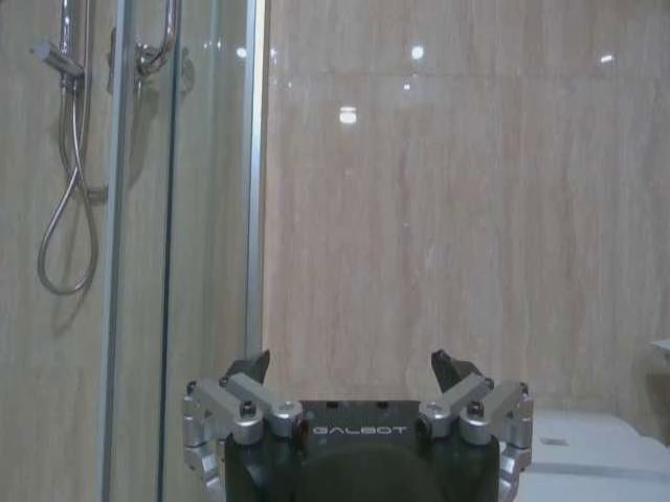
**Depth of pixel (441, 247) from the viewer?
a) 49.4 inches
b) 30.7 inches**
b)

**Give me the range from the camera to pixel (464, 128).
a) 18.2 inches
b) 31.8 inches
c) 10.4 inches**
b)

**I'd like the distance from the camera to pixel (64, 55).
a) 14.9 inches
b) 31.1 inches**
b)

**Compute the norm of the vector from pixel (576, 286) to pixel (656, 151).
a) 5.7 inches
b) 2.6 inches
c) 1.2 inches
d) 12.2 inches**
d)

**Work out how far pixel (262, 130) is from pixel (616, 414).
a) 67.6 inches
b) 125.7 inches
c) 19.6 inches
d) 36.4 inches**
d)

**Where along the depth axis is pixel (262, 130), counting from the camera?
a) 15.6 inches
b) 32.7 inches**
b)

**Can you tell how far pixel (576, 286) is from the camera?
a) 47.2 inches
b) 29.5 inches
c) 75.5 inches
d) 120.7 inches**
b)

